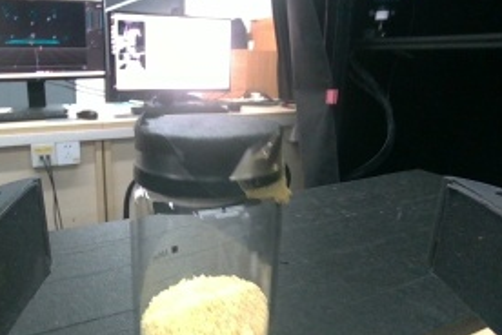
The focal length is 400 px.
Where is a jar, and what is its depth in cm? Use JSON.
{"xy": [210, 193], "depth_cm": 12.4}
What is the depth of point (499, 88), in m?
1.154
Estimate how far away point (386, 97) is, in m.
1.503
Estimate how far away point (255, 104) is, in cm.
201.1
